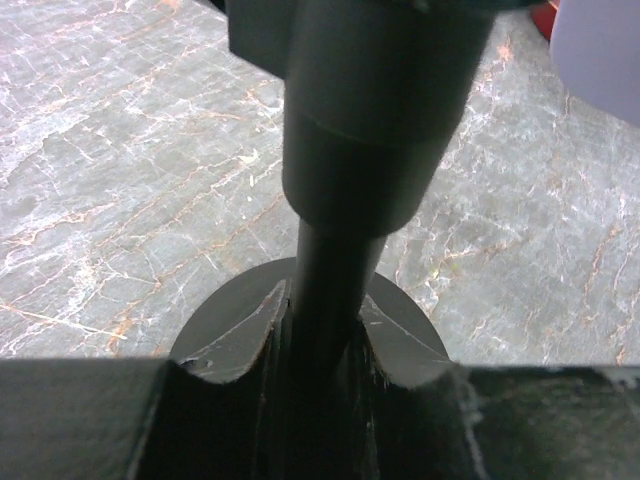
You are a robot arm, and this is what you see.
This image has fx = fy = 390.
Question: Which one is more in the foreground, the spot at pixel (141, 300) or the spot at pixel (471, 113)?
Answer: spot at pixel (141, 300)

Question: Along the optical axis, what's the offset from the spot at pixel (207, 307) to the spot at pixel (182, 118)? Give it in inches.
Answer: 3.1

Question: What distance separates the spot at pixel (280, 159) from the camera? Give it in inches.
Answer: 9.1

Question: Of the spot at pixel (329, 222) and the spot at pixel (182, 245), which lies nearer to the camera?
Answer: spot at pixel (329, 222)

